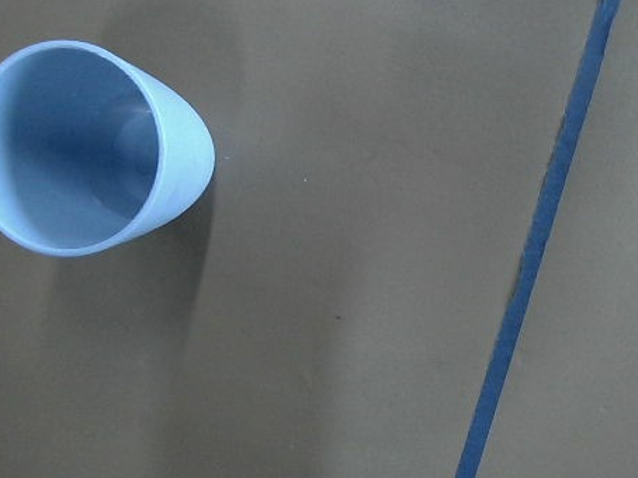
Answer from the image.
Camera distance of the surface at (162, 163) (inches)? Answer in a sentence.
The camera sees the surface at (162, 163) at a depth of 9.3 inches.
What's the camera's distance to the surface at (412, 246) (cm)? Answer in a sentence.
Measured from the camera, the surface at (412, 246) is 33.2 centimeters away.
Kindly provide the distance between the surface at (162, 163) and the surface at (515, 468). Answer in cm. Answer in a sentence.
The surface at (162, 163) and the surface at (515, 468) sit about 23.7 centimeters from each other.
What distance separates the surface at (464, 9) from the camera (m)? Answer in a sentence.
Along the camera's viewing axis, the surface at (464, 9) is 0.317 meters out.
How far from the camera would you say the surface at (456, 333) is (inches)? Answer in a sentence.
From the viewpoint of this photo, the surface at (456, 333) is 13.1 inches away.
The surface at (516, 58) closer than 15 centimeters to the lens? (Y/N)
N
